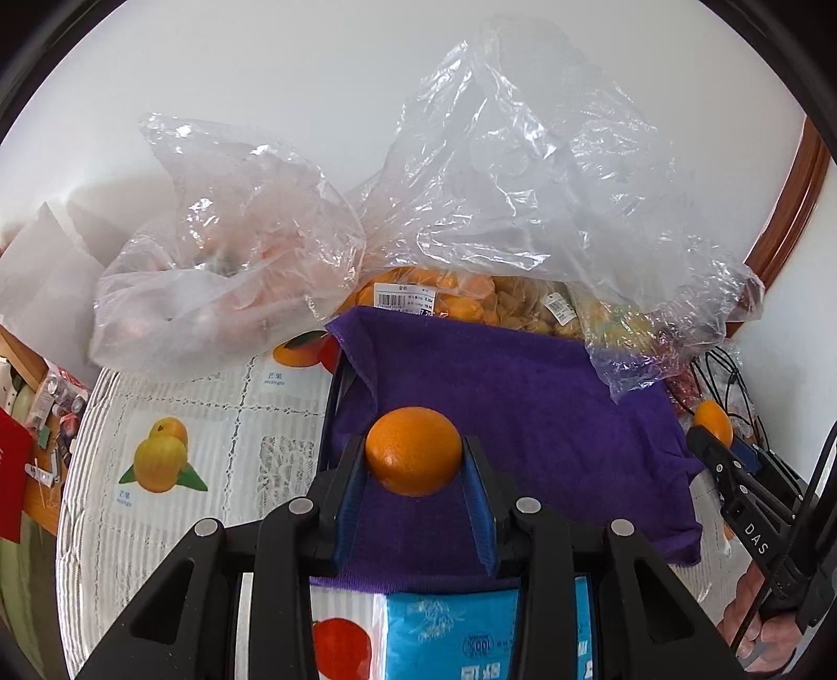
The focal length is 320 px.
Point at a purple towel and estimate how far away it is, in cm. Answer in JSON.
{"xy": [523, 408], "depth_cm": 26.8}
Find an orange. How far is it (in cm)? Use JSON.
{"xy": [414, 451], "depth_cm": 10.6}
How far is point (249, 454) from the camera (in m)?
0.205
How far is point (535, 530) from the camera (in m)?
0.065
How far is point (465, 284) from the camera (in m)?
0.262
